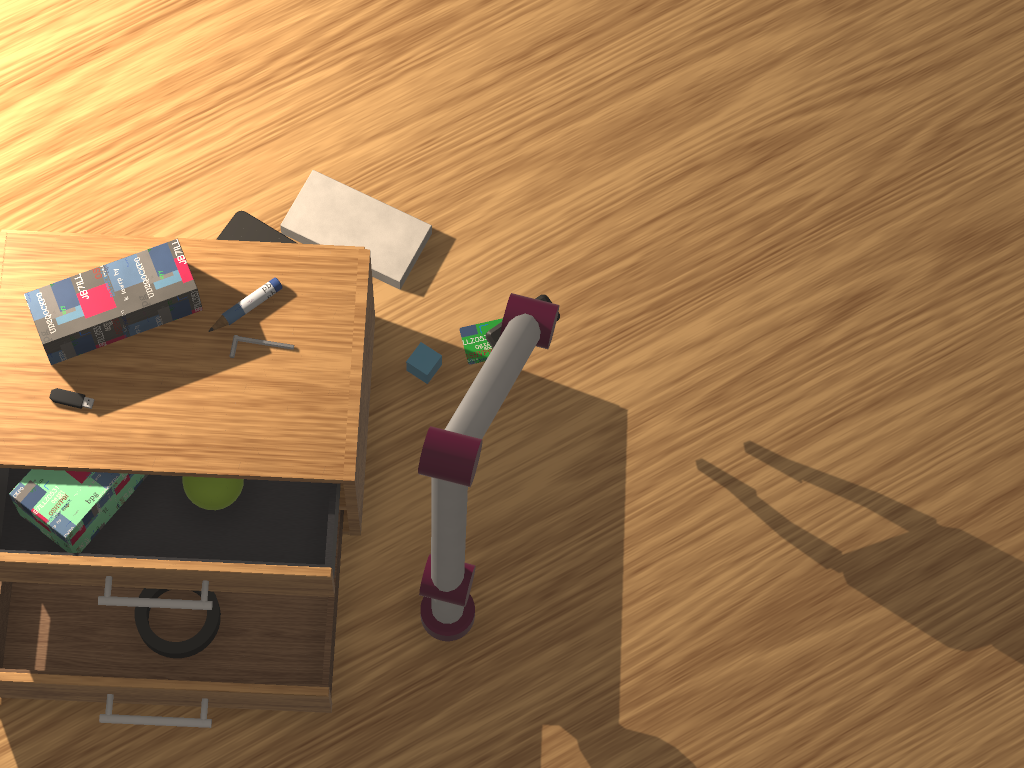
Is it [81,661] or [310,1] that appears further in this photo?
[310,1]

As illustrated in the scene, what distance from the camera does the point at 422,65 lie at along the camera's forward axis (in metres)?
3.52

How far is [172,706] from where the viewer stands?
10.502 ft

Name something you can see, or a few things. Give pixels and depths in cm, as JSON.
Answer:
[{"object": "hex key", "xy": [256, 341], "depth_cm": 312.9}]

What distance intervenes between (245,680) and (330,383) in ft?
1.24

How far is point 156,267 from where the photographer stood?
3092mm

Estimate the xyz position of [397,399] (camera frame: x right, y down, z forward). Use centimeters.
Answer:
(-15.0, 2.0, 335.1)

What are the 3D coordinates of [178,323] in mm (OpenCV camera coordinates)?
(-411, -75, 3141)

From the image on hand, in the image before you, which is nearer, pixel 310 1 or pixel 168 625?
pixel 168 625

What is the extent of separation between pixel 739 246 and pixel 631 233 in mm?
147

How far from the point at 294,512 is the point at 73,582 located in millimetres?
283

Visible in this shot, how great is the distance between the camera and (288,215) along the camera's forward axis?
3.41 metres

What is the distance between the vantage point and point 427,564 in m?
3.08

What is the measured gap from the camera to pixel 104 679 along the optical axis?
122.29 inches

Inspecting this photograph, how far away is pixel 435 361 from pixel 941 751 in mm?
817

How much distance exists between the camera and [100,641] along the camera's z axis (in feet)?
10.53

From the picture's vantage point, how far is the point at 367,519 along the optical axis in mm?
3293
